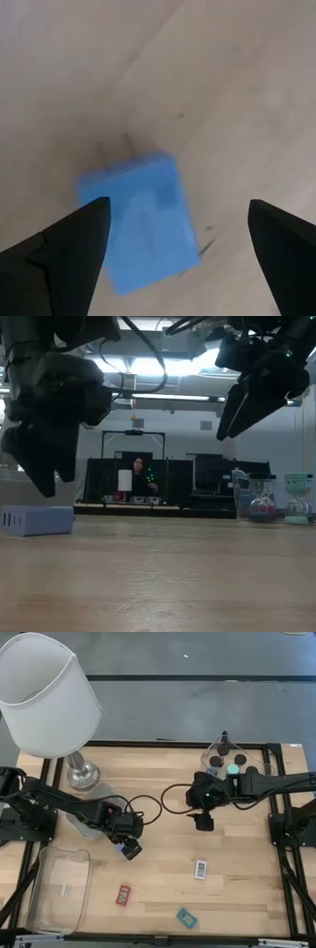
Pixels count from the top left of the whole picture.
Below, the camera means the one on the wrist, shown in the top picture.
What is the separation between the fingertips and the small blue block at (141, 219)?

2.3 cm

